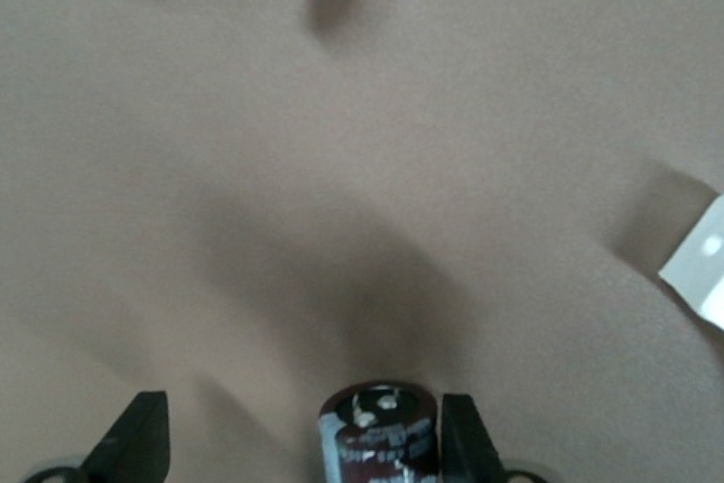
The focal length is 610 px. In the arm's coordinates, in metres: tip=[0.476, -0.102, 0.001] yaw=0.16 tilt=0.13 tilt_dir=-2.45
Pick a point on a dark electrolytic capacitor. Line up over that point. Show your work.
Dark electrolytic capacitor: at (385, 477)
Spot straight below the gripper: (310, 417)
Offset right in the picture ~ 0.024 m
Offset up in the picture ~ 0.002 m
Picture right, in the arm's axes = (cos(yaw), sin(yaw)) = (cos(0.16), sin(0.16)) = (0.987, 0.159)
Picture up, in the arm's axes = (-sin(yaw), cos(yaw)) = (-0.159, 0.987)
Move = offset right * picture right + offset up * picture up = 0.024 * (0.987, 0.159) + 0.002 * (-0.159, 0.987) = (0.023, 0.006) m
New position = tip + move = (0.476, -0.102) + (0.023, 0.006) = (0.499, -0.096) m
Length of the move = sqrt(0.023**2 + 0.006**2) = 0.024 m
Lined up to begin with (within 0.02 m)? 0.024 >= 0.02, so no
